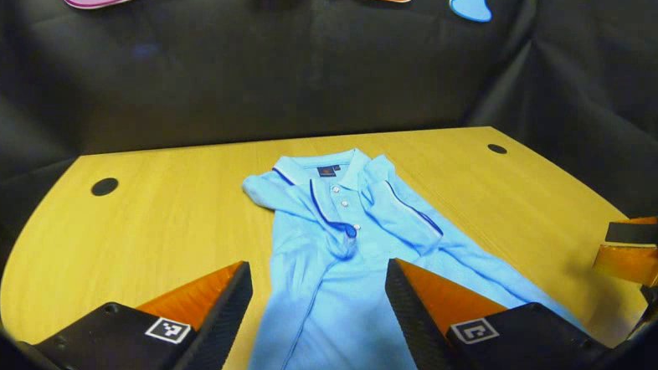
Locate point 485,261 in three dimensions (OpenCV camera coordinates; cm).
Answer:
(18.2, 10.7, 26.4)

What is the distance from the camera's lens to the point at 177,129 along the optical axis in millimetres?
416

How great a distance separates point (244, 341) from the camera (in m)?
0.183

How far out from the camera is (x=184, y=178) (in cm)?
37.4

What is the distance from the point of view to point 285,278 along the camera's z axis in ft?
0.795

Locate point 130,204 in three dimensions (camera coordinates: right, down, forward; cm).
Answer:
(-28.3, 4.2, 30.6)

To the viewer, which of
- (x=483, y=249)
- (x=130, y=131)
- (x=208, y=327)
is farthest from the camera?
(x=130, y=131)

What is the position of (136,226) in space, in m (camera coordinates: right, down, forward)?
(-0.244, 0.069, 0.276)

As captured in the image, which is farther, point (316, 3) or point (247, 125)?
point (247, 125)

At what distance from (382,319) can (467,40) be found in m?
0.643

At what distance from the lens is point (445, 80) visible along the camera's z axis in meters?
0.531

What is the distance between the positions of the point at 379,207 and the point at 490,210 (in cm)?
18.2

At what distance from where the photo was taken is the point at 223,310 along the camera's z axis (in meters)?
0.094

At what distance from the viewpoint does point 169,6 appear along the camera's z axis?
26.3 cm

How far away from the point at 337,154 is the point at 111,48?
1.476ft

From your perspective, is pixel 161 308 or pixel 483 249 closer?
pixel 161 308

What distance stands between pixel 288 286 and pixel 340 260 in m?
0.064

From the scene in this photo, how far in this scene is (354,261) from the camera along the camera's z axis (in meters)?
0.272

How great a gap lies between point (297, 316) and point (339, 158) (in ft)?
1.019

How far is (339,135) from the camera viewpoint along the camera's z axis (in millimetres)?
544

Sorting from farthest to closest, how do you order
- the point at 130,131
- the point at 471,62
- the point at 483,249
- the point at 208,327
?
the point at 471,62
the point at 130,131
the point at 483,249
the point at 208,327

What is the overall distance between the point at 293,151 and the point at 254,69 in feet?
0.593

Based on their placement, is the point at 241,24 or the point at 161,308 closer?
the point at 161,308
